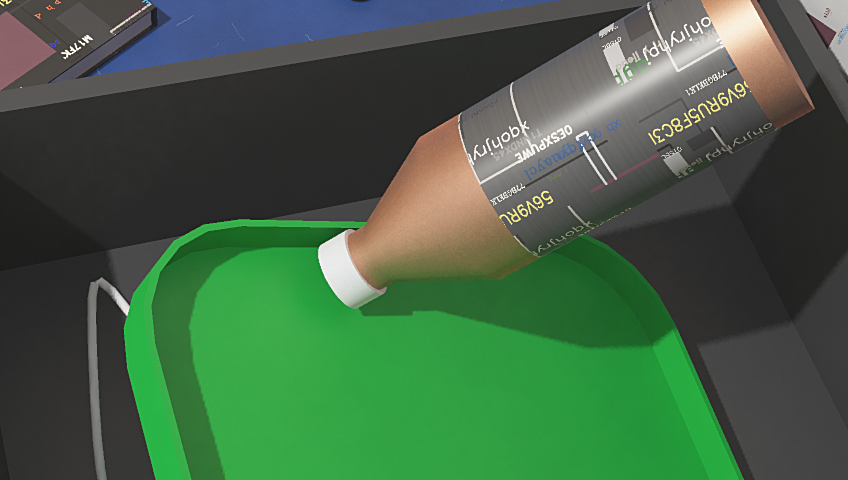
Depth to the spot at <4, 399>, please.
(A) 646 mm (B) 234 mm (C) 389 mm (D) 141 mm
A
Determine whether the bottle at <573, 146> is positioned farther from the camera than the spot at <111, 16>.
(A) No (B) Yes
A
the spot at <434, 196> further from lens than the spot at <666, 442>
(A) No (B) Yes
A
the depth at the spot at <726, 404>?
(A) 1785 mm (B) 691 mm (C) 1111 mm
B
Find the depth of the spot at <82, 86>.
(A) 600 mm (B) 986 mm (C) 365 mm
A
Depth reading at the spot at <279, 28>?
(A) 369 mm (B) 788 mm (C) 253 mm (D) 539 mm
B
